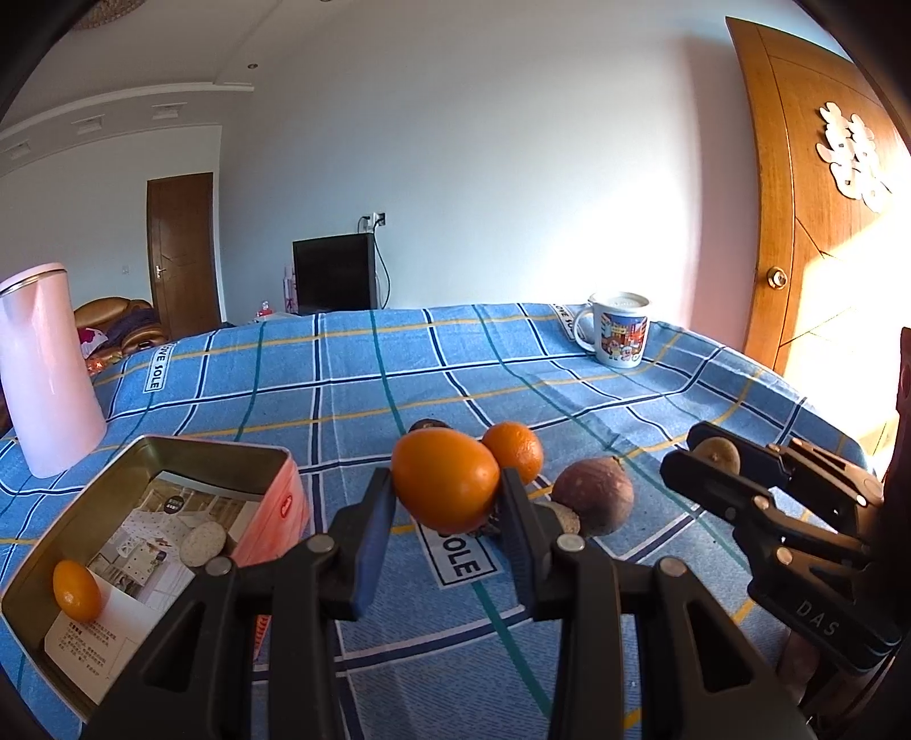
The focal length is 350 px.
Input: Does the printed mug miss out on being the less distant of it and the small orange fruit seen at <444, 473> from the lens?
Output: Yes.
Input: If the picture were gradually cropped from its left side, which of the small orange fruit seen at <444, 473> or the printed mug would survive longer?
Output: The printed mug.
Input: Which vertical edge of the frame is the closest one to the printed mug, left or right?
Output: Right.
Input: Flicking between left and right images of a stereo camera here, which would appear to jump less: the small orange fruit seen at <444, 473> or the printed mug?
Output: The printed mug.
